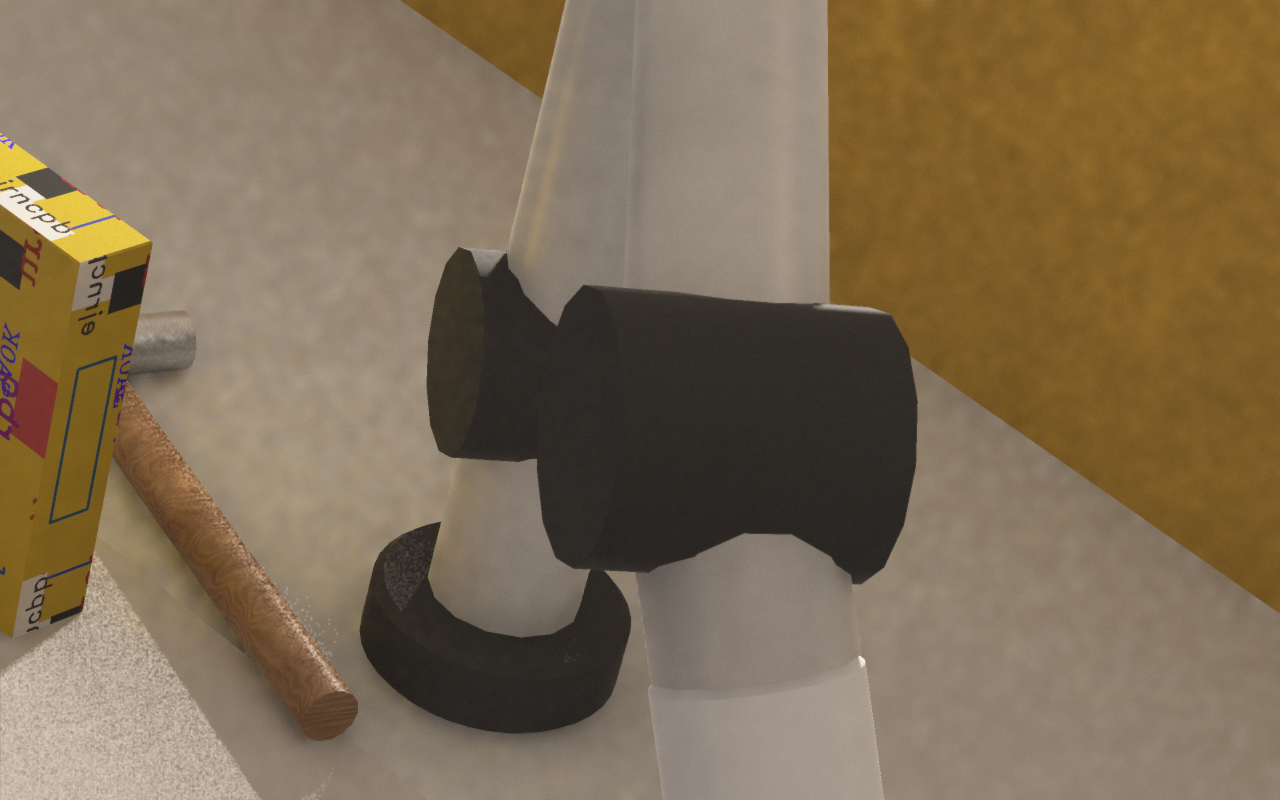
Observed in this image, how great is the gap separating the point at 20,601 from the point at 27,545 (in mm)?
27

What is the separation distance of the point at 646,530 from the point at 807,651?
0.061 metres

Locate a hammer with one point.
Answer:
[221,543]

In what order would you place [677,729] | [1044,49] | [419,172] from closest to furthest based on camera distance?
[677,729] < [1044,49] < [419,172]

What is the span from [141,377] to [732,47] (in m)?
0.594

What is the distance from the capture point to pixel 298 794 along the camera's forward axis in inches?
60.41

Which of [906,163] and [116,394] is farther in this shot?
[906,163]

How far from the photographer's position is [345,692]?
155.6cm

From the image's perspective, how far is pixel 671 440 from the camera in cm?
111.8

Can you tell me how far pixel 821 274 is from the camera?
1195mm

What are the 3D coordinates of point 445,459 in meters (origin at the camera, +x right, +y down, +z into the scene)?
(-0.087, 0.027, 1.763)

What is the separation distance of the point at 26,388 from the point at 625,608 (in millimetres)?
272

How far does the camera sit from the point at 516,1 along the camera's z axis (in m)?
2.077

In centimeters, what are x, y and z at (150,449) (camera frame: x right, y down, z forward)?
(-20.8, 2.1, 167.0)

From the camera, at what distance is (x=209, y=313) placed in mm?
1822

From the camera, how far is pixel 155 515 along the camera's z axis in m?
1.654

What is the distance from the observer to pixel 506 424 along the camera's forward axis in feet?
5.007

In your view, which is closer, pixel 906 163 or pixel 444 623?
pixel 444 623
